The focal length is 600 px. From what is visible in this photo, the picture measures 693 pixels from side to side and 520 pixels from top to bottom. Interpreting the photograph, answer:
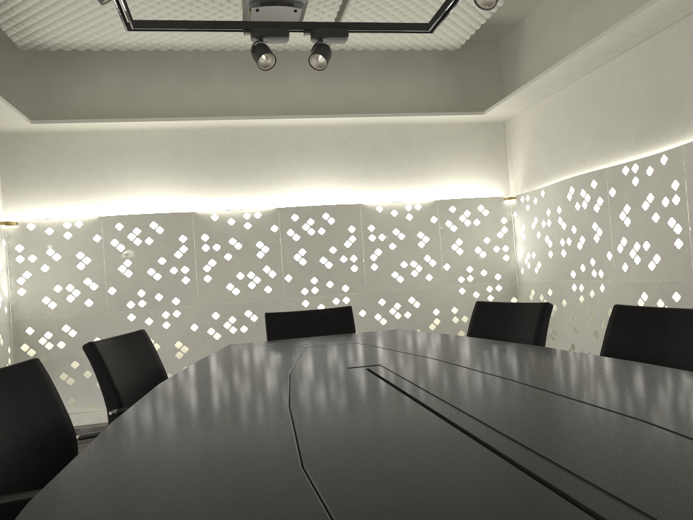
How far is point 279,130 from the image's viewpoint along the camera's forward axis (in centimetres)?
444

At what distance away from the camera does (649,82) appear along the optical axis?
3.16 m

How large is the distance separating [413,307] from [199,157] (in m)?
1.90

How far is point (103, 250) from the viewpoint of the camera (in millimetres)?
4039

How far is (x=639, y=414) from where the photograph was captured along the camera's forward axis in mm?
955

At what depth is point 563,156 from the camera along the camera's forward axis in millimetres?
3997

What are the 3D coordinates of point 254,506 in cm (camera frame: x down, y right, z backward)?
(28, -10, -68)

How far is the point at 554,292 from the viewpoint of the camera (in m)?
4.07

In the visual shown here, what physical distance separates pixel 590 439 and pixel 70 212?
4.03 metres

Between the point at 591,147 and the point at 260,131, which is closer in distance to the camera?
the point at 591,147

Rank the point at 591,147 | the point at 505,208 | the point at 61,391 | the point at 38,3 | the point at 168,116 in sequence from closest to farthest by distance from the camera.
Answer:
the point at 38,3, the point at 591,147, the point at 61,391, the point at 168,116, the point at 505,208

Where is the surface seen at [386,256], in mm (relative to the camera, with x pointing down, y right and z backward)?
(-27, 296, -4408)

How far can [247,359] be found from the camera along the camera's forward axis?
194 centimetres

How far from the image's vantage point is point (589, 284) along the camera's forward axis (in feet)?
12.2

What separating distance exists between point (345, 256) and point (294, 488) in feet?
11.9

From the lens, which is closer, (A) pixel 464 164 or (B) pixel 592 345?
(B) pixel 592 345

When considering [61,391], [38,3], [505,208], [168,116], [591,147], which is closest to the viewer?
[38,3]

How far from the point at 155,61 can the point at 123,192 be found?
96 centimetres

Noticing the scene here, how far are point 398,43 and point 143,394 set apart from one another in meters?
3.11

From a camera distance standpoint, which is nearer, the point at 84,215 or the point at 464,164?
the point at 84,215

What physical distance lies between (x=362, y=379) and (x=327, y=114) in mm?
3373

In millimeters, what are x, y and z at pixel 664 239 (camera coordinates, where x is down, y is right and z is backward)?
(-104, 1598, -3013)

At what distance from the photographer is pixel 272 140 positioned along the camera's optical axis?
4.42 meters
